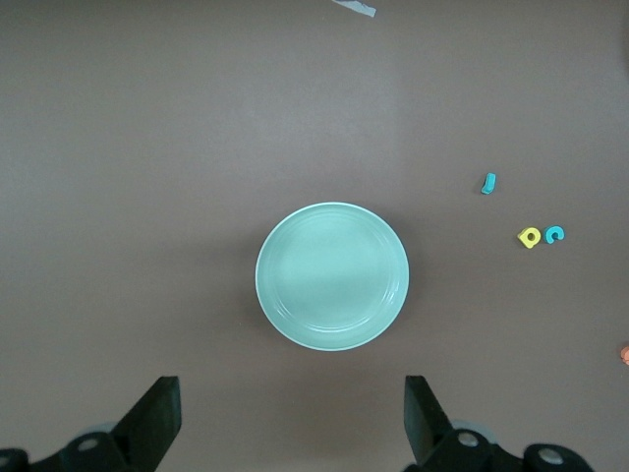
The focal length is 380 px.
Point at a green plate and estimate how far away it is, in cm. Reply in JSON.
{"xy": [332, 265], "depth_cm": 50.5}
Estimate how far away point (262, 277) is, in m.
0.491
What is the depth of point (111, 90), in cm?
46.3
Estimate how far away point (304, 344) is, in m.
0.499
